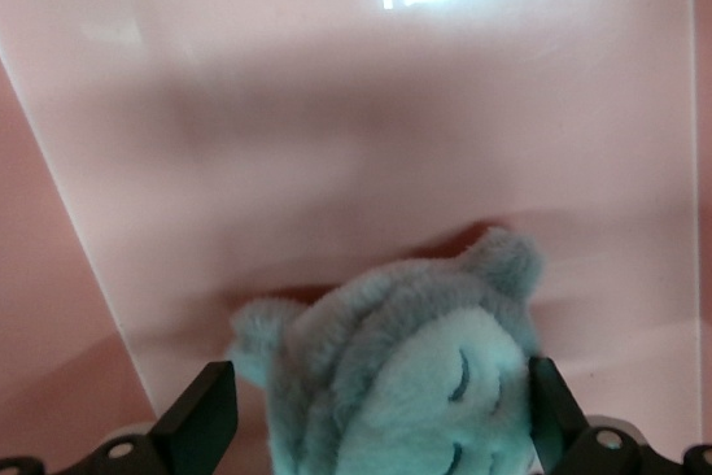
Query: From the wrist camera view, how far is the grey plush toy @ (410, 386) from the fingertips?
Result: ~0.030 m.
